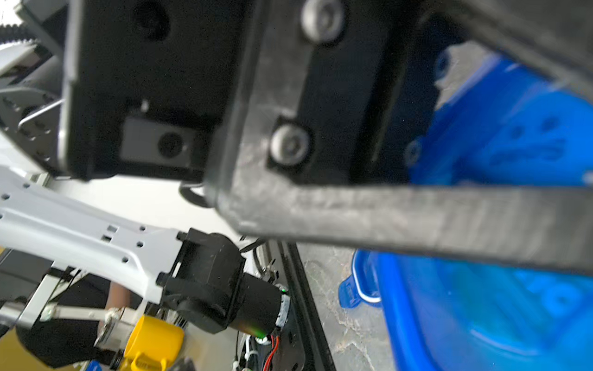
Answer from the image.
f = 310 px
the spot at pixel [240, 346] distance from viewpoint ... 43 centimeters
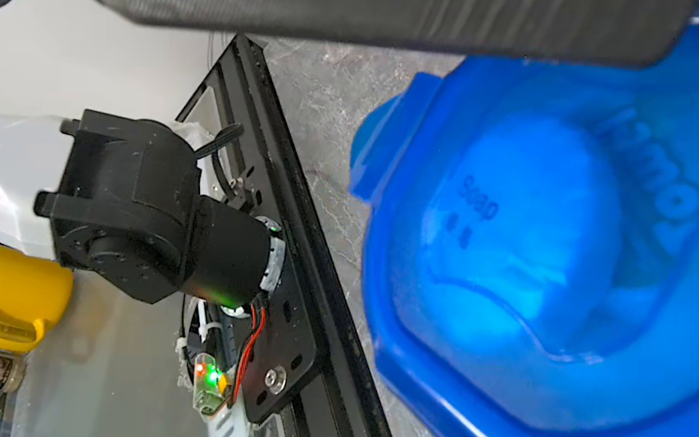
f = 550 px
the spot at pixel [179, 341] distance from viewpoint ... 45 centimeters
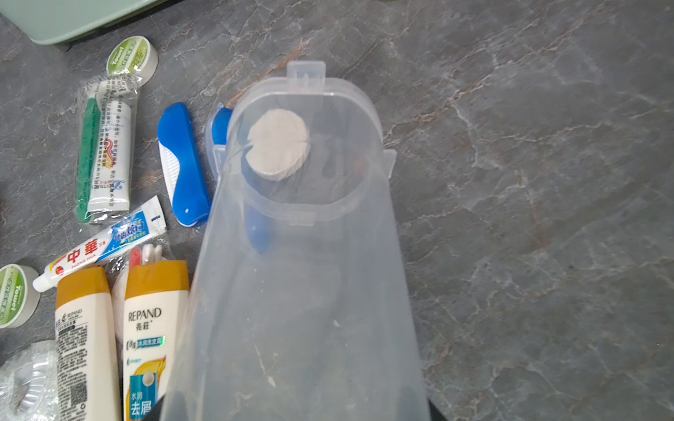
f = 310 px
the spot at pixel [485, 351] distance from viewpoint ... 16 centimeters
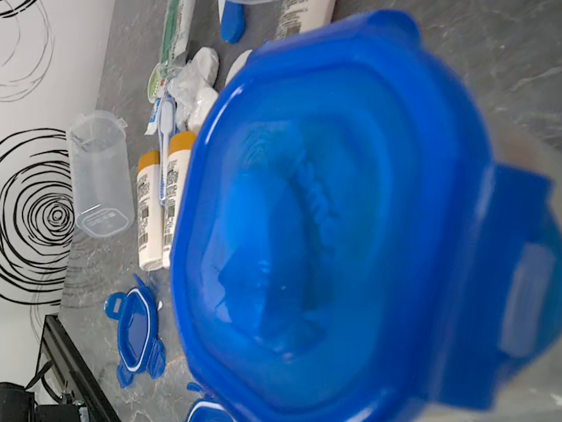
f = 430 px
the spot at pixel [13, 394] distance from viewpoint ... 43 centimeters
